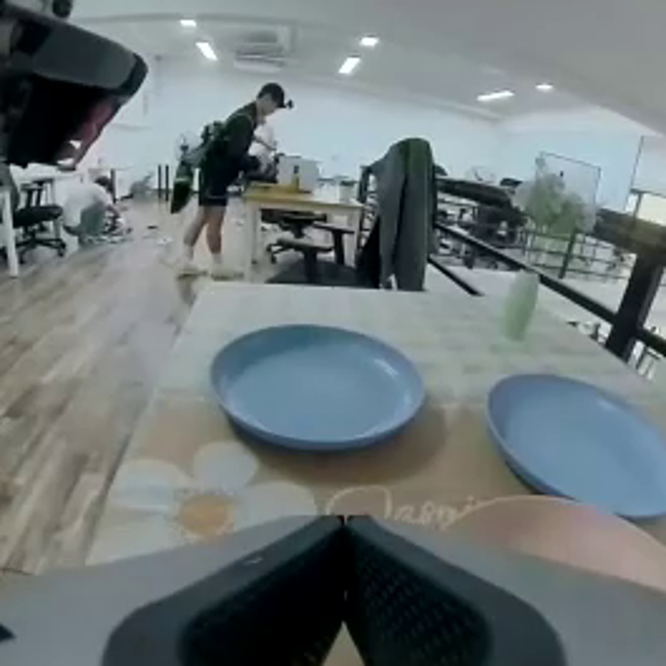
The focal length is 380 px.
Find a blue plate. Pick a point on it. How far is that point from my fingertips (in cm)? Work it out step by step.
Where the fingertips would meet: at (330, 509), depth ≈ 10.7 cm
Blue plate: at (295, 385), depth ≈ 46.3 cm
Ahead = object depth - fingertip depth = 46.3 - 10.7 = 35.6 cm
Right of the fingertips ≈ -6.6 cm
Down from the fingertips ≈ 1.5 cm
Straight-line distance = √(ahead² + right² + down²) = √(35.6² + (-6.6)² + 1.5²) = 36.2 cm
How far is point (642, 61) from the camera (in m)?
3.014
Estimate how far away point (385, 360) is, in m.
0.509
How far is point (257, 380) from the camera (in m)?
0.459
